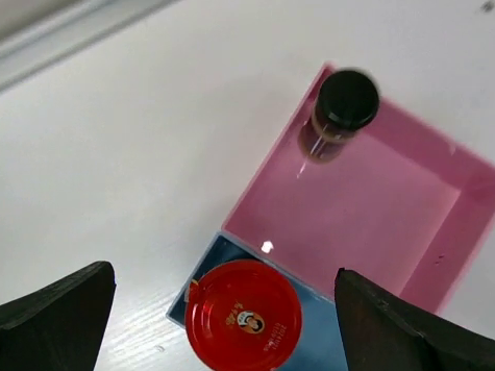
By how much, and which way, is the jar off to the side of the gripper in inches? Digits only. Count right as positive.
3.0

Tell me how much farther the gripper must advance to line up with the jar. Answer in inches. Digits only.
6.0

